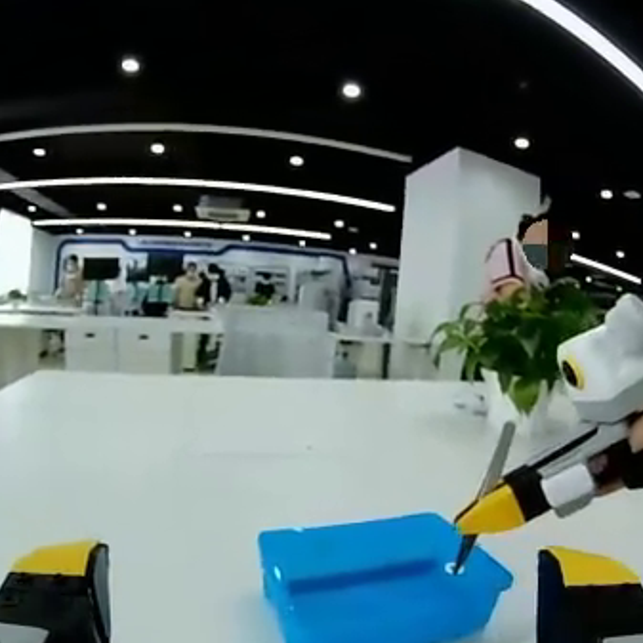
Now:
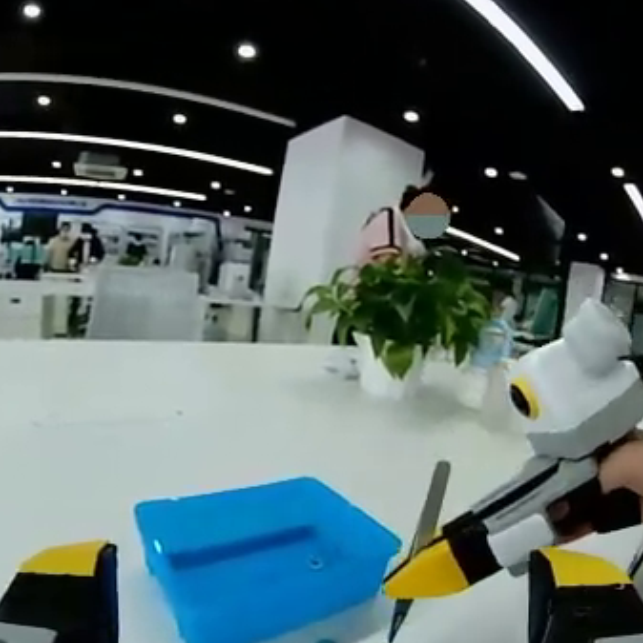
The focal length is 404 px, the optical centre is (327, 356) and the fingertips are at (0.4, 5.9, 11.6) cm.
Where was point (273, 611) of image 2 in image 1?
[382, 637]
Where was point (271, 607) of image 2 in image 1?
[381, 633]
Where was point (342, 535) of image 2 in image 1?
[458, 569]
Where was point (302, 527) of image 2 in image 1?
[421, 560]
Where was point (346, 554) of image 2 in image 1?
[460, 587]
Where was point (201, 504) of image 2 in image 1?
[323, 535]
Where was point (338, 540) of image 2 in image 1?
[454, 574]
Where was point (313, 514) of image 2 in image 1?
[433, 548]
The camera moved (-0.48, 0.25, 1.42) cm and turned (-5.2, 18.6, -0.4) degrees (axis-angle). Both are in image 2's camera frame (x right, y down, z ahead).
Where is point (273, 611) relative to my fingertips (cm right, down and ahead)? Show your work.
In image 1: (382, 637)
Lens distortion: too large to triangulate
Depth by eye ~ 21.0 cm
Right of the camera ~ -3.3 cm
Down from the camera ~ 15.6 cm
Offset = (right, down, depth) - fingertips = (-3.3, 15.6, 21.0) - (0.4, 5.9, 11.6) = (-3.7, 9.7, 9.4) cm
Would the fingertips close on that exact spot? no
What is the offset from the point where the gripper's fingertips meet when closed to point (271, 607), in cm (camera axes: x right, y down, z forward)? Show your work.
In image 1: (381, 633)
Lens distortion: too large to triangulate
Depth by eye ~ 20.8 cm
Right of the camera ~ -3.3 cm
Down from the camera ~ 15.2 cm
Offset = (right, down, depth) - fingertips = (-3.3, 15.2, 20.8) - (0.4, 5.9, 11.6) = (-3.7, 9.3, 9.2) cm
Would the fingertips close on that exact spot? no
